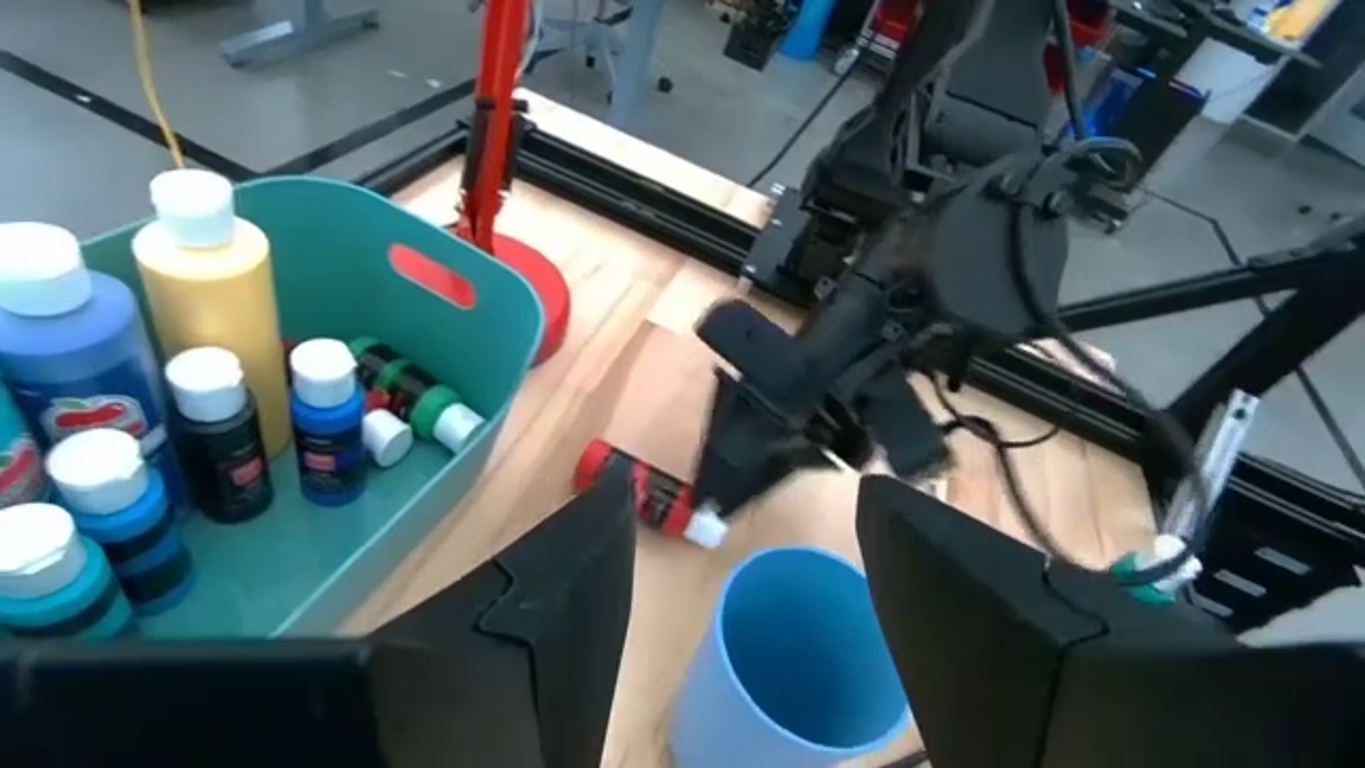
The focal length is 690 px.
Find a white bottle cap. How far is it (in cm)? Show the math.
Position in the image: (97, 468)
Opposite edges: (84, 431), (111, 512)
Size in the image = sqrt((111 - 84)^2 + (512 - 431)^2) = 85 px
True size: about 3.3 cm
Distance from the camera = focal length * true size / size in the image = 690 * 3.3 / 85 = 26.8 cm
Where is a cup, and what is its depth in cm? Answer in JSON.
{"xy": [790, 702], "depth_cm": 34.6}
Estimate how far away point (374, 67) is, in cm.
248.7
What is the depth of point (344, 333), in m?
0.442
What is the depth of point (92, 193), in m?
1.660
